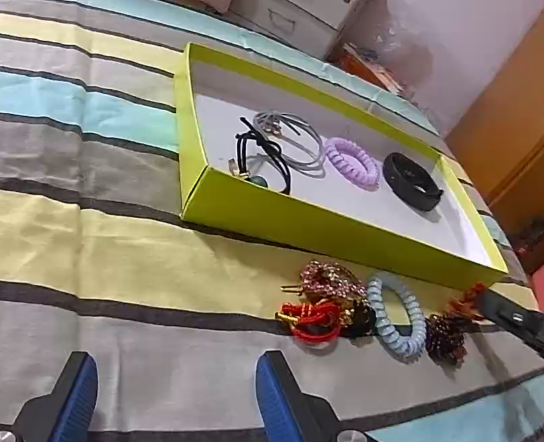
Input: Next: pixel x=130, y=320 or pixel x=413, y=89, which is closer to the camera?
A) pixel x=413, y=89
B) pixel x=130, y=320
Output: B)
Input: In the actual world, pixel x=7, y=307 is how far from pixel x=225, y=152?
A) 16.4 cm
B) 9.6 cm
Output: A)
Input: Is the separation between pixel x=159, y=313 and the camera under 7 cm?
A) Yes
B) No
Output: B)
Input: How far away from the viewer does pixel x=7, y=307 sit?
A) 24.0 cm
B) 2.9 cm
C) 11.8 cm
D) 5.8 cm
Output: C)
Input: Roughly how far is pixel x=413, y=89 from pixel x=130, y=320 in the actual scene?
A) 118.2 cm
B) 182.5 cm
C) 76.6 cm
D) 281.7 cm
Output: B)
Input: how far away is pixel x=287, y=215 from the camera in this shot
A) 11.4 cm
B) 66.4 cm
C) 20.5 cm
D) 36.9 cm
Output: C)
